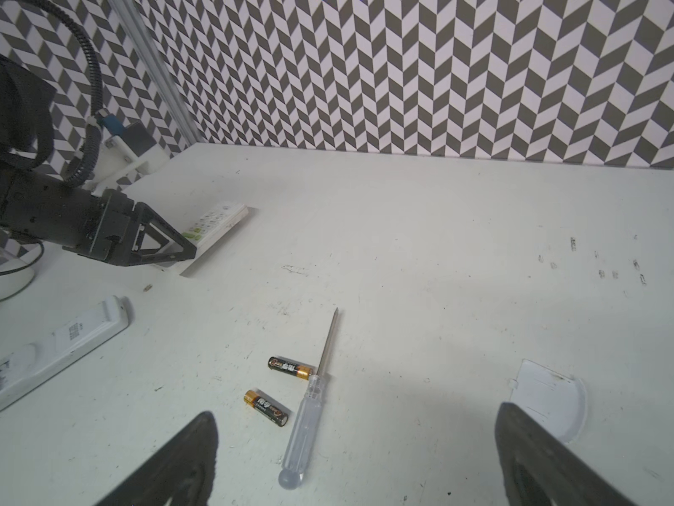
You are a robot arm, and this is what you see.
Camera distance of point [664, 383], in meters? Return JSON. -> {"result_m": 0.190}
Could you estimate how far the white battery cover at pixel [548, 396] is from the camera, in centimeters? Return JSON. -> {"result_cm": 19.9}
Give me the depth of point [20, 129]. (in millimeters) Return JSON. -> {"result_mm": 244}
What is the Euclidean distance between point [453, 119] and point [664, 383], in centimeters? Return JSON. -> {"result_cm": 38.8}
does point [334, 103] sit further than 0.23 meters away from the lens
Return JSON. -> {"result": true}
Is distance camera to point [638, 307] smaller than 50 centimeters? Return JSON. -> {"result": true}
